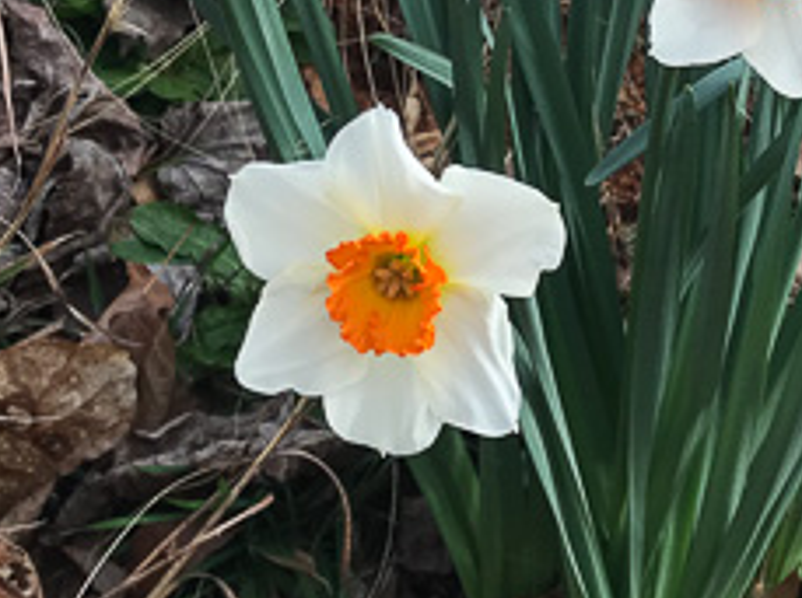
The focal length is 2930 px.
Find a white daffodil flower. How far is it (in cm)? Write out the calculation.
Location: (390, 285)
Edge pixels: (264, 162), (516, 421)
Apparent span = √((516 − 264)² + (421 − 162)²) = 361 px
True span ≈ 8.9 cm
Depth = focal length × true span ÷ apparent span = 2930 × 8.9 ÷ 361 = 72.2 cm
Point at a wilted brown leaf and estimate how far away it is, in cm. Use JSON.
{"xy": [40, 417], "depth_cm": 94.3}
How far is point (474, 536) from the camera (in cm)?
88.7
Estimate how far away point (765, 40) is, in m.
0.710
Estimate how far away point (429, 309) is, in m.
0.718
